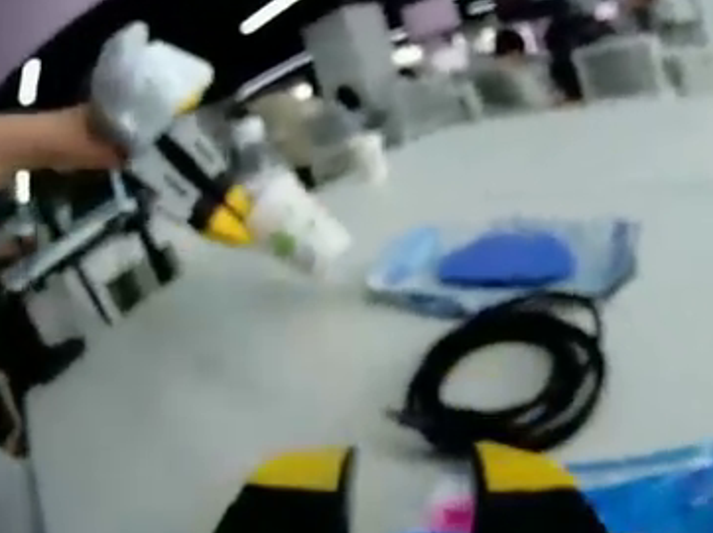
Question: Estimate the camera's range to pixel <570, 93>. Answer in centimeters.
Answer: around 192.2 centimeters

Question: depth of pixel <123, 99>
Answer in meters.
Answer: around 0.228 meters

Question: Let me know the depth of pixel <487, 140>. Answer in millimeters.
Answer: around 803 millimeters

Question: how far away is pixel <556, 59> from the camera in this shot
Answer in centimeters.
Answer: around 190.5 centimeters

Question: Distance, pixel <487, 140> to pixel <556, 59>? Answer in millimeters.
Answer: around 1628 millimeters

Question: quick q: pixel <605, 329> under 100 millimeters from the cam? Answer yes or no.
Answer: no

